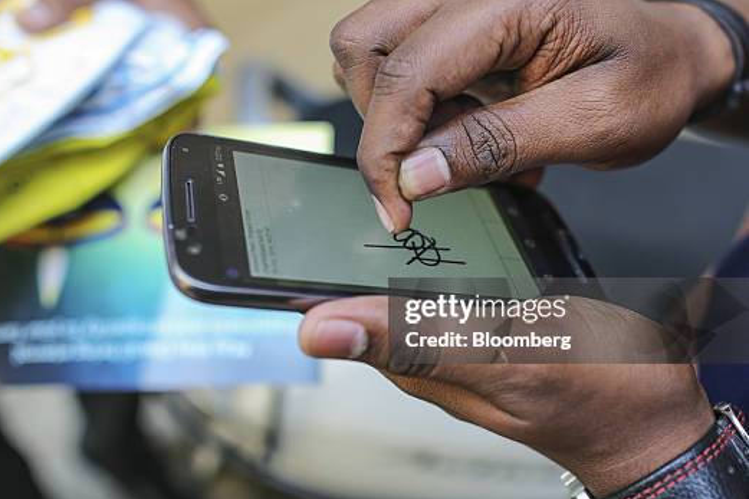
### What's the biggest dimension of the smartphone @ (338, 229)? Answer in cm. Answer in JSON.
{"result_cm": 12.9}

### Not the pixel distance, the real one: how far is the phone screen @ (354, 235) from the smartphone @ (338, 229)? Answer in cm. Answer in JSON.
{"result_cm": 0.6}

